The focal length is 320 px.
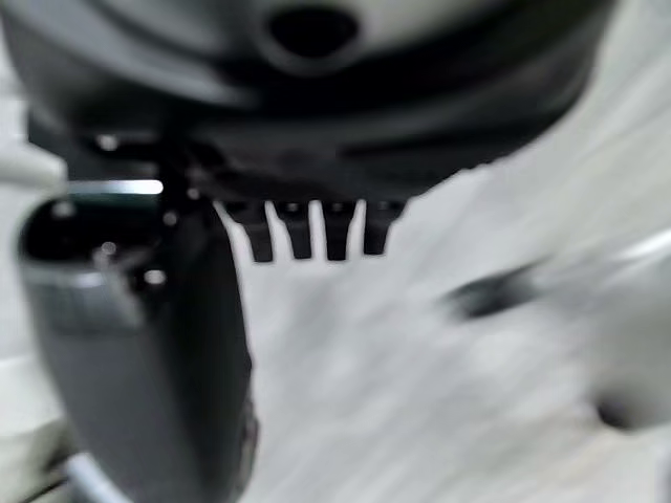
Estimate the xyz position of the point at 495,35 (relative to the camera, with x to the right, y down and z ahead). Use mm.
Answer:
(23, -32, 45)

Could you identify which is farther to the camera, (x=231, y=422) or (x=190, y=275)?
(x=231, y=422)

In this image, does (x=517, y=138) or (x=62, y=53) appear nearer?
(x=62, y=53)

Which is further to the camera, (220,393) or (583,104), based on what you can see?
(583,104)

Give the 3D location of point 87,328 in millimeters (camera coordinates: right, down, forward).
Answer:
(-43, 12, 56)

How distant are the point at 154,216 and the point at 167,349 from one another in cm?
4.3

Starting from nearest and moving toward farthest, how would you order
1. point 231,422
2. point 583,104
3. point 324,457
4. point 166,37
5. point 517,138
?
point 166,37, point 517,138, point 231,422, point 583,104, point 324,457

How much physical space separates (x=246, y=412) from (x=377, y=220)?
8.4 centimetres

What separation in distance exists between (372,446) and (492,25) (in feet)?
2.960

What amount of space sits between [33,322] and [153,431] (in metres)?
0.035

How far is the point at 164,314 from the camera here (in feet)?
0.216

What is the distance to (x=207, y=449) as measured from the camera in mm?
83

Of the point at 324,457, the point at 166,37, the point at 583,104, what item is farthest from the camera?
the point at 324,457

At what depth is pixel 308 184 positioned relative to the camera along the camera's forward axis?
0.075 m

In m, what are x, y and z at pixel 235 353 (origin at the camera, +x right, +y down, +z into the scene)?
(-0.025, 0.023, 0.080)

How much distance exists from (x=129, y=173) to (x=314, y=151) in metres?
0.032

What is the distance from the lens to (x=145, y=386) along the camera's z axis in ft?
0.289

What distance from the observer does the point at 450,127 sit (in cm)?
5.7

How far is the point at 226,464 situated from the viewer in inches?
3.77

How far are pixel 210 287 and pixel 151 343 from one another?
1.18 inches

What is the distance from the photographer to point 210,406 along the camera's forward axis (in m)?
0.076

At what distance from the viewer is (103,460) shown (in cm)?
8.2

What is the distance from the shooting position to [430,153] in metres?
0.064
